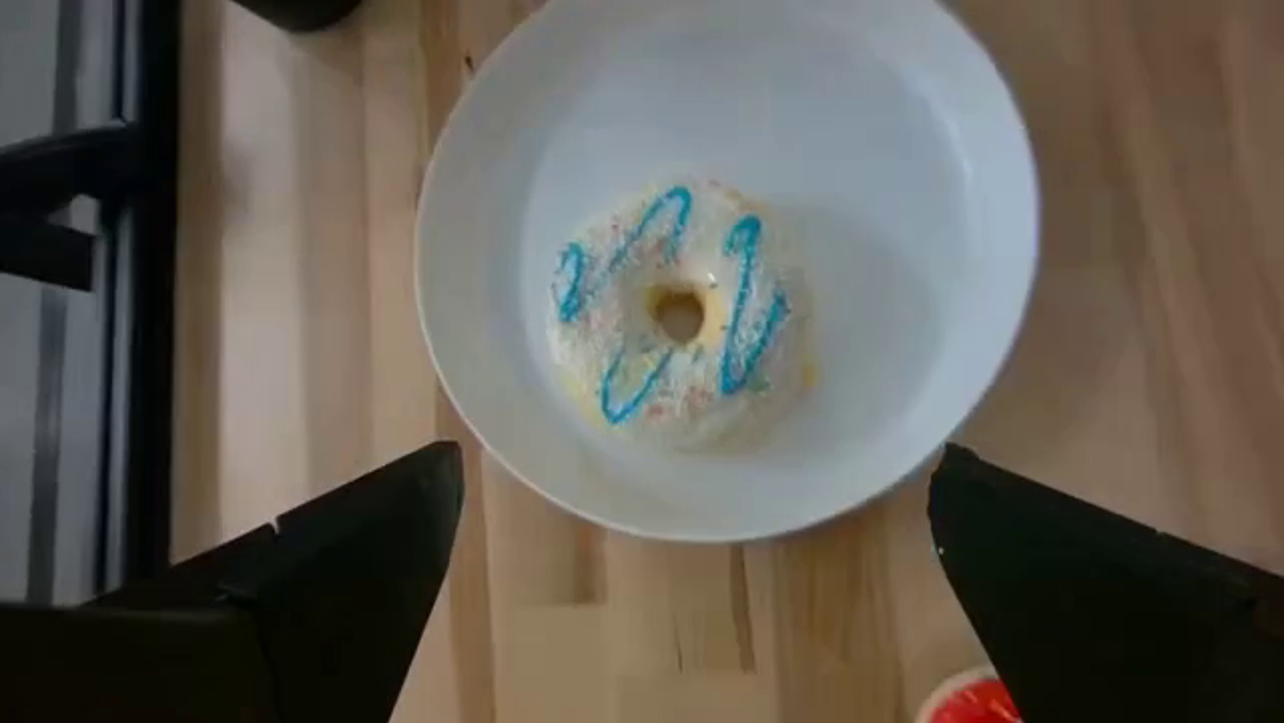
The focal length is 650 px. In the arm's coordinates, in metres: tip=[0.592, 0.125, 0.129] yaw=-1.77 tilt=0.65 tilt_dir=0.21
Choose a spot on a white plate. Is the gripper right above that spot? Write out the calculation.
White plate: pixel (964, 302)
Going straight down, the gripper lands at: (767, 500)
Error right in the image ≈ 0.059 m
Error up in the image ≈ 0.054 m
Image right, in the arm's axes = (cos(yaw), sin(yaw)) = (cos(-1.77), sin(-1.77)) = (-0.198, -0.980)
Image up, in the arm's axes = (-sin(yaw), cos(yaw)) = (0.980, -0.198)
Move = error right · image right + error up · image up = 0.059 · (-0.198, -0.980) + 0.054 · (0.980, -0.198) = (0.041, -0.069) m
Target = tip + move = (0.592, 0.125) + (0.041, -0.069) = (0.633, 0.056) m
Length of the move = √(0.041² + (-0.069)²) = 0.080 m
Lined up (within 0.02 m)? 0.080 ≥ 0.02, so no
